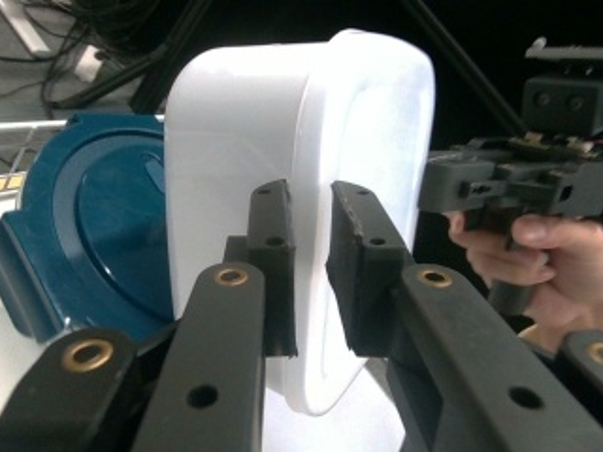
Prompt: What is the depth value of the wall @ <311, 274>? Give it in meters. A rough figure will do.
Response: Approximately 0.13 meters.

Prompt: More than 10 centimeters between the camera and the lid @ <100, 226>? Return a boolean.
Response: True

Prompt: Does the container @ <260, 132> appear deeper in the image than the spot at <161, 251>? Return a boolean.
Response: False

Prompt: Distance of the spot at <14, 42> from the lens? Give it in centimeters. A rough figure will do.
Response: Estimated at 145 centimeters.

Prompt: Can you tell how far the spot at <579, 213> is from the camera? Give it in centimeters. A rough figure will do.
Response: Around 22 centimeters.

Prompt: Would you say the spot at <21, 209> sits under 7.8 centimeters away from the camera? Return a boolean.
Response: False

